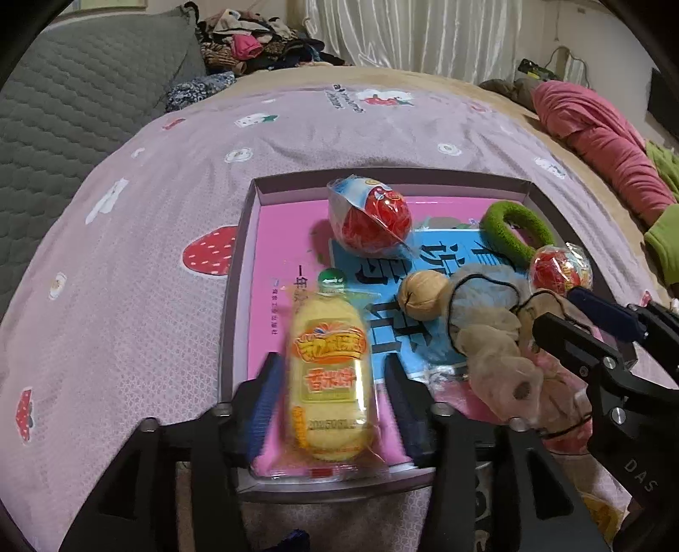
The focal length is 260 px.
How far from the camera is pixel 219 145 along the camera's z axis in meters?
0.301

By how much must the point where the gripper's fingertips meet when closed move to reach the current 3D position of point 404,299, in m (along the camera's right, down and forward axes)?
(0.041, -0.030, 0.019)

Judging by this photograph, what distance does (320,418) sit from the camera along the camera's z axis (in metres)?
0.104

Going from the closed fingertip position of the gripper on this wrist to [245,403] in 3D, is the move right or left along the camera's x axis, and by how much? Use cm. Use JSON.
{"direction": "left", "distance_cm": 3.1}

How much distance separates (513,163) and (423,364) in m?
0.342

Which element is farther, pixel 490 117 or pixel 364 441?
pixel 490 117

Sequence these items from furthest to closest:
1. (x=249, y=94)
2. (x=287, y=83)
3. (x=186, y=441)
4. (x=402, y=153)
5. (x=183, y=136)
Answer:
1. (x=287, y=83)
2. (x=249, y=94)
3. (x=183, y=136)
4. (x=402, y=153)
5. (x=186, y=441)

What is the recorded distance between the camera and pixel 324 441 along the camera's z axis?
0.100 metres

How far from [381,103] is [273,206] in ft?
1.283

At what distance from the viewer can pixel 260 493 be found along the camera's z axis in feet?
0.285

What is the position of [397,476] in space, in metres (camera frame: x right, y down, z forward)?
(0.029, 0.087, 0.098)

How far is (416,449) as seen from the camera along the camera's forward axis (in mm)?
65

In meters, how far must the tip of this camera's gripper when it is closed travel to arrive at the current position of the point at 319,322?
0.021

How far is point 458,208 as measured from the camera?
226 mm

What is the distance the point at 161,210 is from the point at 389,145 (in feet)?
0.913

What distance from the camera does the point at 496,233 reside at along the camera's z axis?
0.190 m

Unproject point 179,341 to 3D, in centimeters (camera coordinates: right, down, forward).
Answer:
(-10.4, 3.3, 15.1)

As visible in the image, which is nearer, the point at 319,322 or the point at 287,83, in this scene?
the point at 319,322

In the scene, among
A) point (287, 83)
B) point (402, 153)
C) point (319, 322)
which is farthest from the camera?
point (287, 83)

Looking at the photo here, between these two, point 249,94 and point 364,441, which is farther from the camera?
point 249,94

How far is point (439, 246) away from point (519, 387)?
0.434 ft

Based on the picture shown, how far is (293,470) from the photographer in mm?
103

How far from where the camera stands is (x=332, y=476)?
0.332 feet

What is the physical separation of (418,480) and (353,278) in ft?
0.434

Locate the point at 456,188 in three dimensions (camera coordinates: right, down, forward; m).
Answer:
(0.123, -0.104, 0.231)

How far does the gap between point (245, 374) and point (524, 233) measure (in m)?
0.272

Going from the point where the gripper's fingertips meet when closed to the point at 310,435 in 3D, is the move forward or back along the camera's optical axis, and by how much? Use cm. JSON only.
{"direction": "back", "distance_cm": 3.0}
